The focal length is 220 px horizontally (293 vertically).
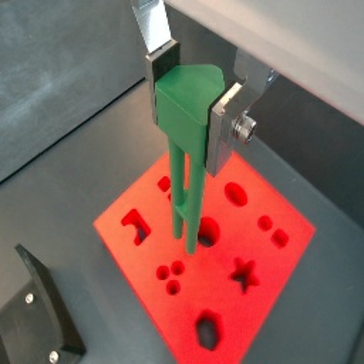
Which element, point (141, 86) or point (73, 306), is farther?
point (141, 86)

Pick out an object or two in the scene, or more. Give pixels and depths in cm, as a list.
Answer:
- red block (215, 256): 30.0 cm
- fixture (31, 316): 30.5 cm

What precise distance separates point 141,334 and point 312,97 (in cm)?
36.8

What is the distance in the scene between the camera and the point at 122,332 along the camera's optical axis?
30.5cm

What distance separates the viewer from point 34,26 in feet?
1.392

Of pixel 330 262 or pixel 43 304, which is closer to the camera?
pixel 43 304

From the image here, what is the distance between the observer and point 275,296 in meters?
0.278

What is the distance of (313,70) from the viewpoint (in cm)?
6.3

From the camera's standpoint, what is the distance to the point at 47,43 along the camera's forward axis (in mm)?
436

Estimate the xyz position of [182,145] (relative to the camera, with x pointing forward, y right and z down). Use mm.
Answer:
(137, 3, -17)

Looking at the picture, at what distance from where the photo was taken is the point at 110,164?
426mm

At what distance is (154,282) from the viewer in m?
0.285

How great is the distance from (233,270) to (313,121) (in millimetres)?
227

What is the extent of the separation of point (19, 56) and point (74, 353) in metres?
0.406

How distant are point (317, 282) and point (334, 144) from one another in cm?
16.3

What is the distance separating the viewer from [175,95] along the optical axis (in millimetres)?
128

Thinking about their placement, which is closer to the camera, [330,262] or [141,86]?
[330,262]

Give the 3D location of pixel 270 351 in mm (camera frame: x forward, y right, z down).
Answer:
(295, 125, 172)
